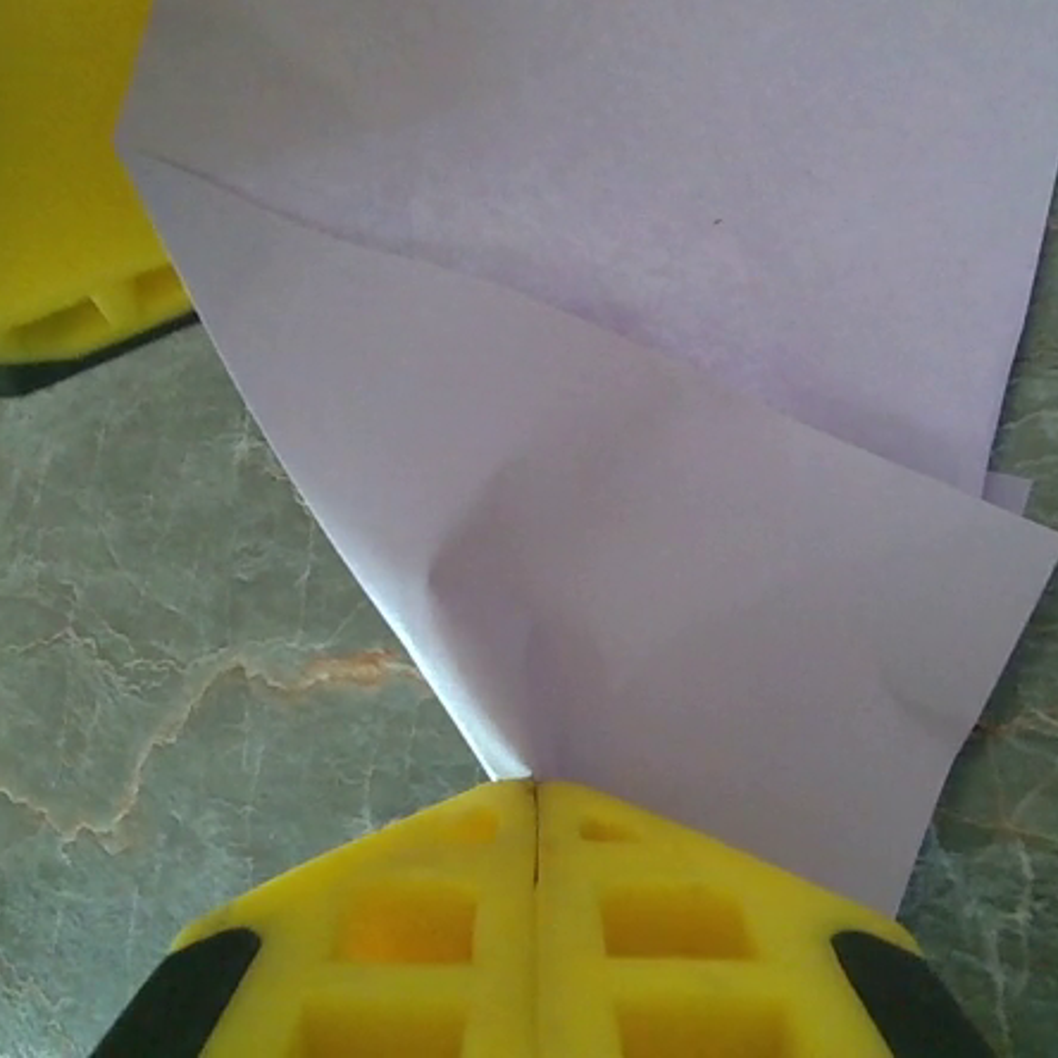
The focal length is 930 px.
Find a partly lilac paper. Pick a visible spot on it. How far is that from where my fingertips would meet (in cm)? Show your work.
Where the fingertips would meet: at (547, 828), depth ~ 9.3 cm
Partly lilac paper: at (758, 141), depth ~ 12.3 cm
Ahead = object depth - fingertip depth = 12.3 - 9.3 = 3.0 cm
Right of the fingertips ~ 2.8 cm
Down from the fingertips ~ -8.0 cm
Total distance = sqrt(ahead**2 + right**2 + down**2) = sqrt(3.0**2 + 2.8**2 + (-8.0)**2) = 9.0 cm
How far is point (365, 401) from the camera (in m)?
0.121
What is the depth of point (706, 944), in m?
0.073
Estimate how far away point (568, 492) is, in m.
0.116
